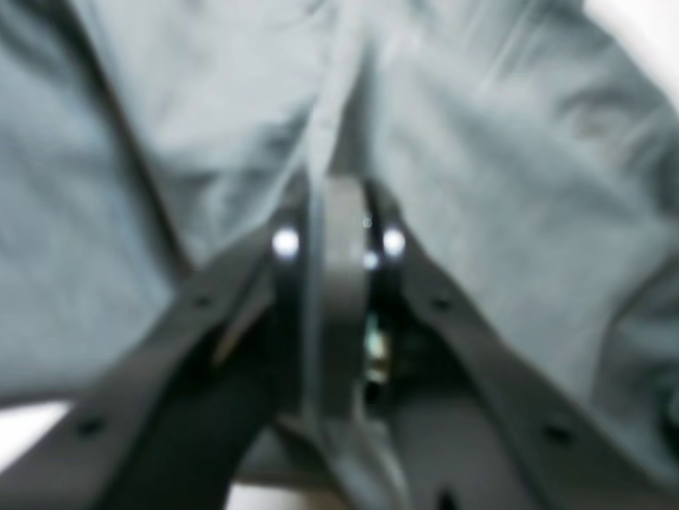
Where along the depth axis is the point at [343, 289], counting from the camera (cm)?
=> 9.6 cm or so.
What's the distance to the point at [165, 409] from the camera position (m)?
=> Around 0.067 m.
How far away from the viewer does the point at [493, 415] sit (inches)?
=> Around 2.6 in.
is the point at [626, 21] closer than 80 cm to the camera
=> yes
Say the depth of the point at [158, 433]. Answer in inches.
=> That's 2.5 in.
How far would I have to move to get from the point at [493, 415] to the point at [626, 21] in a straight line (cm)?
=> Straight line: 31.3 cm.
